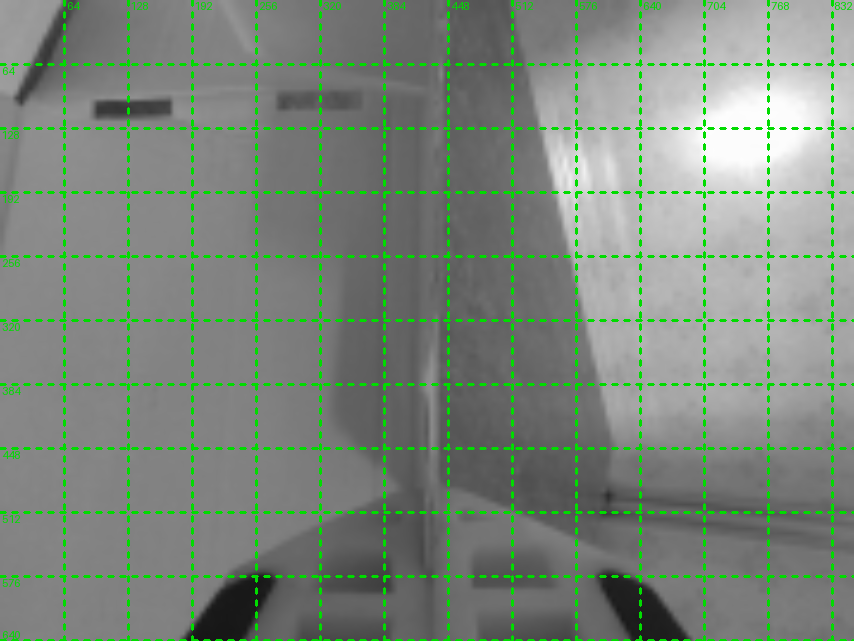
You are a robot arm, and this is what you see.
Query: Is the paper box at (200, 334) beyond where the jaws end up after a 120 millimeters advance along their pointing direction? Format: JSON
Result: {"estimate": false}
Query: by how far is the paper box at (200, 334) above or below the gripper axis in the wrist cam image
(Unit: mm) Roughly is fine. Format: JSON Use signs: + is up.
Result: {"up_mm": 3}
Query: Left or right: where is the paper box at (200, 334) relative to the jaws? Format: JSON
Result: {"estimate": "left"}
